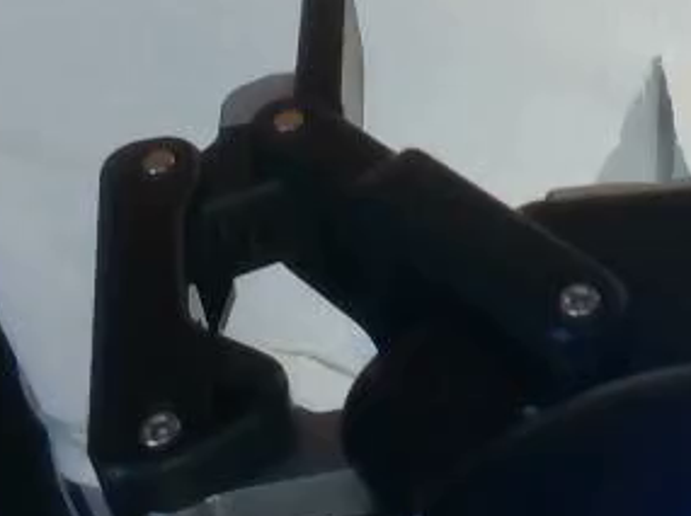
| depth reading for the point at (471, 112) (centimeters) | 73 |
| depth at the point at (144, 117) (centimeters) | 74 |
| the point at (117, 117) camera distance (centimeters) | 74 |
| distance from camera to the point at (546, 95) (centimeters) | 71 |
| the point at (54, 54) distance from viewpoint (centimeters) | 71 |
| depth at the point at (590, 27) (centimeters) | 68 |
